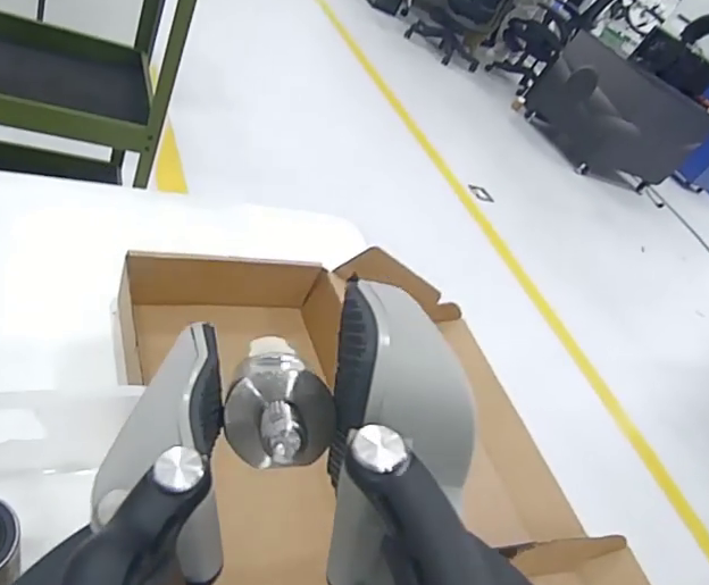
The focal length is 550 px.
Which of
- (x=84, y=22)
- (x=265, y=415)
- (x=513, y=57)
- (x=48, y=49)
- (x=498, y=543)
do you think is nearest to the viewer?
(x=265, y=415)

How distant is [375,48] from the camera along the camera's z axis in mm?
3286

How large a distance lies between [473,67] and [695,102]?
143.3 centimetres

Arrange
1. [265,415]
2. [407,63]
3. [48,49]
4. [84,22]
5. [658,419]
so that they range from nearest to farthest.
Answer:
1. [265,415]
2. [48,49]
3. [84,22]
4. [658,419]
5. [407,63]

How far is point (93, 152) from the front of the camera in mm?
1377

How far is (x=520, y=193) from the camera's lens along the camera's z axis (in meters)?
2.634

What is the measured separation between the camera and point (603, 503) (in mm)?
1446

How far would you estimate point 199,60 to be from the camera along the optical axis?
7.332 feet

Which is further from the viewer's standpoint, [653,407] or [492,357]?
[653,407]

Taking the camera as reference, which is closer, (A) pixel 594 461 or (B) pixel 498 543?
(B) pixel 498 543

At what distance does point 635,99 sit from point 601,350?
5.652 ft

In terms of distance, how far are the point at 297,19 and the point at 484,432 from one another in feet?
9.880

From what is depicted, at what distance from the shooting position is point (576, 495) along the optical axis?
4.668ft

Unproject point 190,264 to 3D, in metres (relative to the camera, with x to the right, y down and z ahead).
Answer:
(-0.159, -0.028, 0.506)

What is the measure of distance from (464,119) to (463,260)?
134.6cm

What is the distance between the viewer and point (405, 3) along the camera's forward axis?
163.99 inches

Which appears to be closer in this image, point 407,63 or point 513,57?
point 407,63

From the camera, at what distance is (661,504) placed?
5.052 ft

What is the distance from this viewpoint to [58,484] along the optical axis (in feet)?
1.244

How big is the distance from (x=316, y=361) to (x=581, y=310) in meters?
1.767

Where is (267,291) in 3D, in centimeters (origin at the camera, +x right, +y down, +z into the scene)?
(-9.7, -0.2, 57.4)

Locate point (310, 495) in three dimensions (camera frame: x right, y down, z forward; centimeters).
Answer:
(-4.1, 17.7, 46.1)

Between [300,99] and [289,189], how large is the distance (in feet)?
2.300
